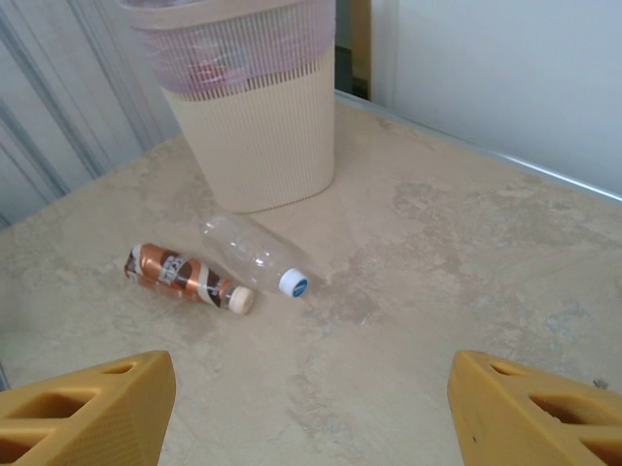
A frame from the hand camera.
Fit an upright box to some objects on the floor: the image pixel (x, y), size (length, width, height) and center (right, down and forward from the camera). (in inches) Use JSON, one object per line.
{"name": "brown labeled plastic bottle", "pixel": [172, 274], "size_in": [6.4, 1.7, 2.6], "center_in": [-5.9, 2.5, 18.6]}
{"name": "clear plastic bottle", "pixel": [262, 261], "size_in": [6.4, 2.5, 2.1], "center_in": [-2.7, 1.4, 19.5]}

